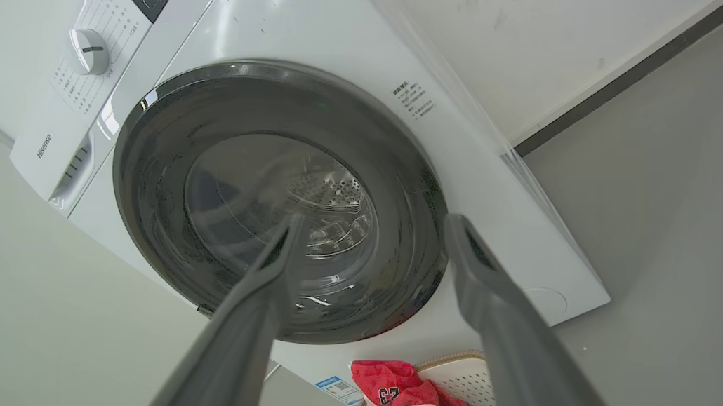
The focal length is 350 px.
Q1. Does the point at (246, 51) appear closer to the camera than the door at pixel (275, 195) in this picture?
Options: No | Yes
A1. Yes

